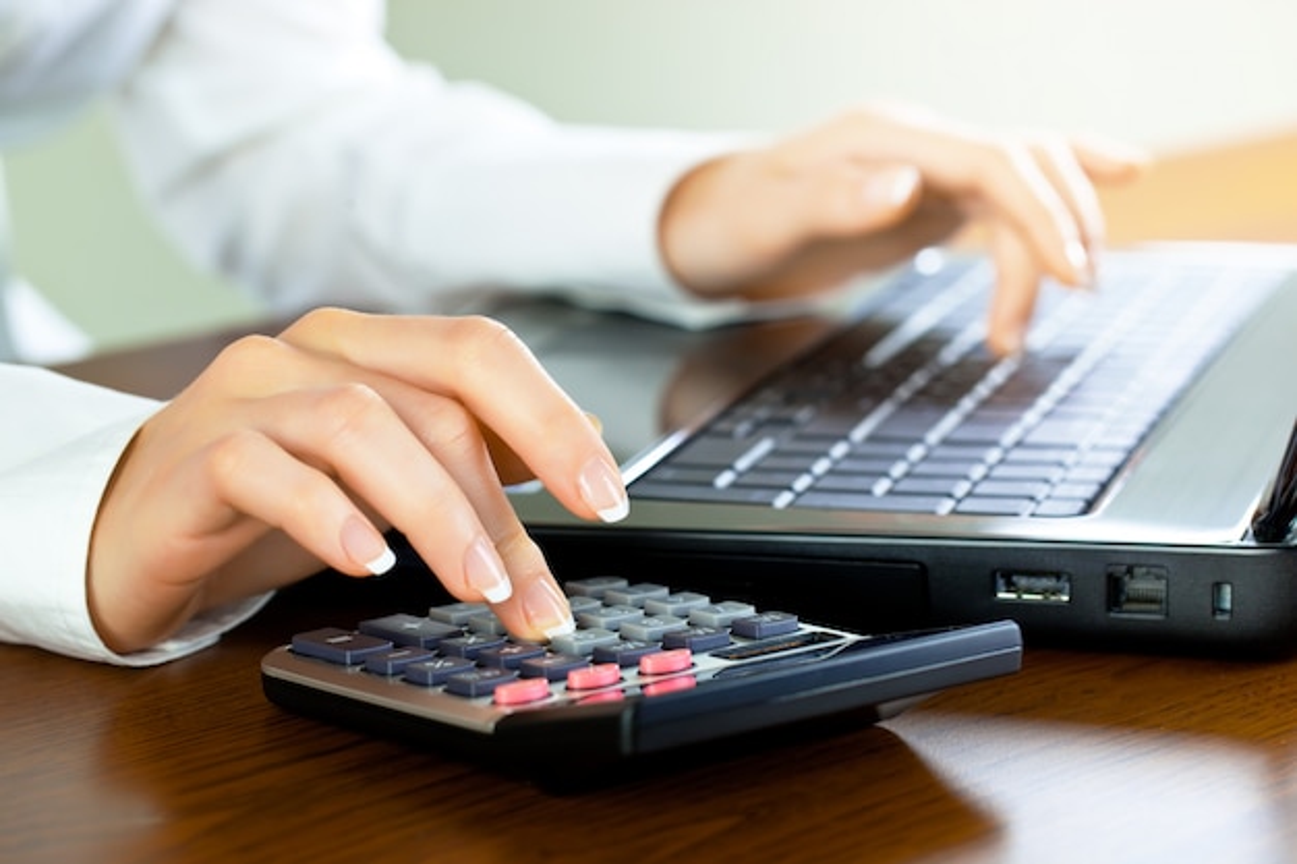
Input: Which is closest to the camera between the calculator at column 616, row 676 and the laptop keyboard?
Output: calculator
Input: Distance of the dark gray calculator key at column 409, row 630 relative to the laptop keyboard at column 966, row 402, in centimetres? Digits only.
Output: 25.9
